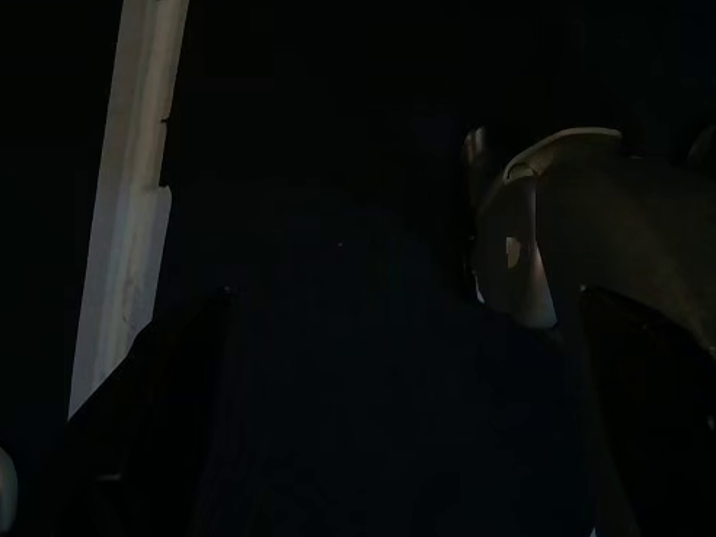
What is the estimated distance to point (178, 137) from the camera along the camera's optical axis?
57.4 cm

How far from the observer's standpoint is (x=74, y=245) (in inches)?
23.19

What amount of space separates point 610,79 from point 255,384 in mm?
495

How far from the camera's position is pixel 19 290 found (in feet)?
1.970

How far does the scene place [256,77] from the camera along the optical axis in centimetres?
56.4

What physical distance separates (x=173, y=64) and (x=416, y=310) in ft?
1.138

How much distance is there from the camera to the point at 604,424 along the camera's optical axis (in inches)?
3.82

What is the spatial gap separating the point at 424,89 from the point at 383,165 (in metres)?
0.085

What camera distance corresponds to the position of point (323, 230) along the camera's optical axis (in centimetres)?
60.6

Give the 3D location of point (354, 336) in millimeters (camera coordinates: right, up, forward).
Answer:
(-4, -73, 637)

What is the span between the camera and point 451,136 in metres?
0.587

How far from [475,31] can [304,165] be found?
0.707ft

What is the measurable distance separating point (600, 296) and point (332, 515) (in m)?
0.658

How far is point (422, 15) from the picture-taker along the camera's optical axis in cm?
55.9

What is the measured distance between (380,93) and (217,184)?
0.187m

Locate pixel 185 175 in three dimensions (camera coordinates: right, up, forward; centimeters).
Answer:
(-17.2, 9.3, 58.4)

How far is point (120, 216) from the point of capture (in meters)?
0.578

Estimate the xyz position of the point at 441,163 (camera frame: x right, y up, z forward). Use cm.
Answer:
(8.6, 10.8, 59.4)
